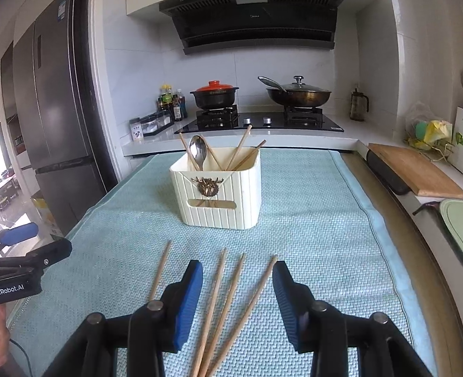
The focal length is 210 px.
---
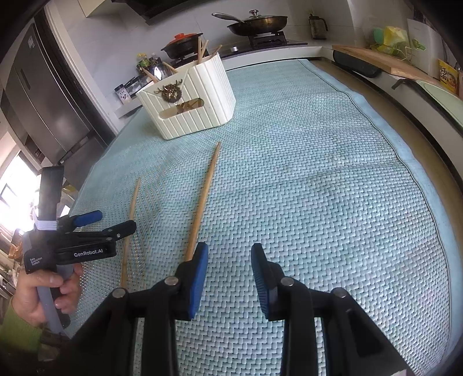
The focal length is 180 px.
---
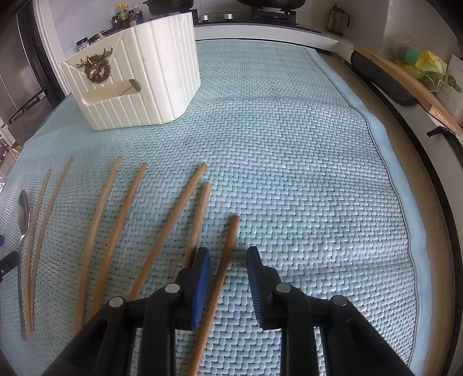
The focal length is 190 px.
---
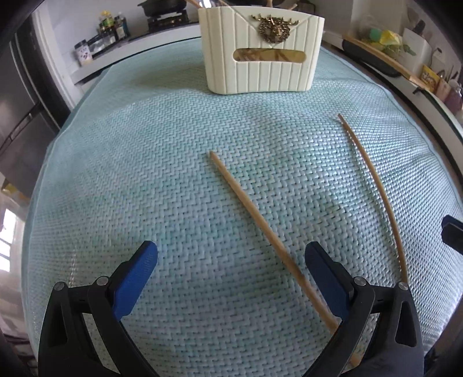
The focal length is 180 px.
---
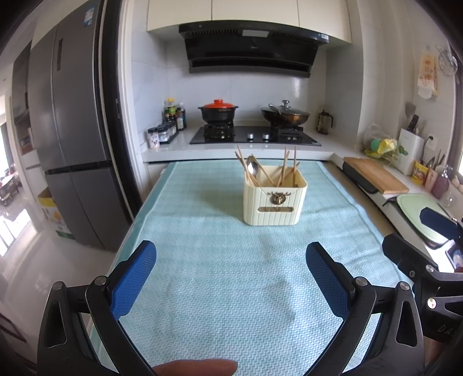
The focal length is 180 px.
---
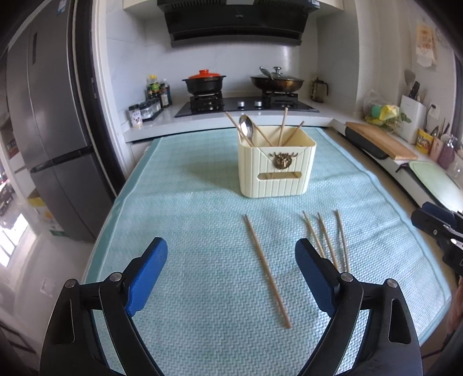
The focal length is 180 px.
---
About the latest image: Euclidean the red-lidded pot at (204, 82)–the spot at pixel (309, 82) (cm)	85.8
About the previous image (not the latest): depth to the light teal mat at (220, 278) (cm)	35.0
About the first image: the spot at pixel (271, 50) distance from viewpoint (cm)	107.8
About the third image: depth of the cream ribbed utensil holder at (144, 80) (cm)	15.5
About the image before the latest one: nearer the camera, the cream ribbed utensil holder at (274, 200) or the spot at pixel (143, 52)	cream ribbed utensil holder at (274, 200)
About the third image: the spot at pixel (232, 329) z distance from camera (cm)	9.4
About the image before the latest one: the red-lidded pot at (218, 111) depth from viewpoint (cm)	97.8
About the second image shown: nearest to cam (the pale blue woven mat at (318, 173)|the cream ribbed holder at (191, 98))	pale blue woven mat
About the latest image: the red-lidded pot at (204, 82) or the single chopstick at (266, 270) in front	single chopstick
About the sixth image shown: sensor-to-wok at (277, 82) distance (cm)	78.8
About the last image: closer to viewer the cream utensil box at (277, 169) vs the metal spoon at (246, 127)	cream utensil box
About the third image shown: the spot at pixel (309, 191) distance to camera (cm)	15.2
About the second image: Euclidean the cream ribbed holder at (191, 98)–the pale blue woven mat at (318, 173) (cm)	23.7
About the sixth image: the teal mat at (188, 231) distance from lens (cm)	33.8
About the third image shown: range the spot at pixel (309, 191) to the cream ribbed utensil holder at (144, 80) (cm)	19.2
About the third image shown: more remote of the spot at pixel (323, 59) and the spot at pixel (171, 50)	spot at pixel (323, 59)
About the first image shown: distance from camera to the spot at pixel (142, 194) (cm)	58.6
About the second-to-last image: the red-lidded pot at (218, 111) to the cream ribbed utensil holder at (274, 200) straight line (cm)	74.3
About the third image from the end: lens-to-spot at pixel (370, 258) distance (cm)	10.6
